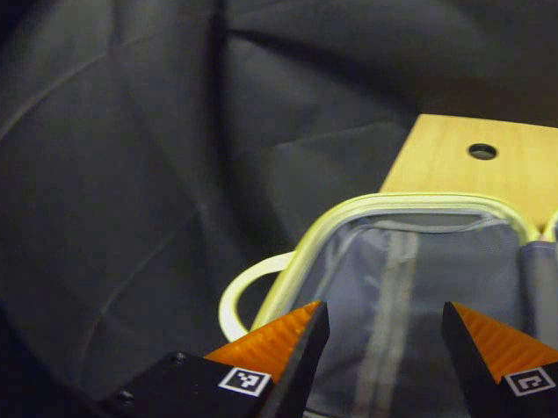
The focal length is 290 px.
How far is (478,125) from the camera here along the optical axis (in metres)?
0.47

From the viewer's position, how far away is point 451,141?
0.46 m

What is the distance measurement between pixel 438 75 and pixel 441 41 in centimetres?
8.8

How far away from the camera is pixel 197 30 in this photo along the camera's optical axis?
47.7cm

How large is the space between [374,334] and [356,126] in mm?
541

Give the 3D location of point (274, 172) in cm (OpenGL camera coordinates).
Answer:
(-1.3, 10.6, -73.3)

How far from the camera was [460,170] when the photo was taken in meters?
0.39

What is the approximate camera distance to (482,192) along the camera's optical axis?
1.116 ft

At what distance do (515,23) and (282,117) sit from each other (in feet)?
1.81

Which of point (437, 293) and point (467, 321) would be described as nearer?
point (467, 321)

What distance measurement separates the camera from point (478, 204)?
9.72 inches

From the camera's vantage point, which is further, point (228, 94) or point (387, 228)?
point (228, 94)

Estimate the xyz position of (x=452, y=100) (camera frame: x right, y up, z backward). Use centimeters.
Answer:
(34.7, 26.3, -46.4)

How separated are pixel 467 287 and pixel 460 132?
1.392 ft

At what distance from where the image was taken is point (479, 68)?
36.4cm

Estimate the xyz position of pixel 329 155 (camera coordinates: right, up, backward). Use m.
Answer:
(0.123, 0.149, -0.678)

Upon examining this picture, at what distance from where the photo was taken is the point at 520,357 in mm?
59

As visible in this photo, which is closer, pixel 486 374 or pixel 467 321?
pixel 486 374

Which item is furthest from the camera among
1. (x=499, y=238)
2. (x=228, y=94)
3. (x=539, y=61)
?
(x=228, y=94)

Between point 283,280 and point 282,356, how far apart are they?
0.17 metres

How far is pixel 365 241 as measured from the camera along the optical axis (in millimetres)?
309

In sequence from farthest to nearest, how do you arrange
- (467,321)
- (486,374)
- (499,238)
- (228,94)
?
(228,94)
(499,238)
(467,321)
(486,374)

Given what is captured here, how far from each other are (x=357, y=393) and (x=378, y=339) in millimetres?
64
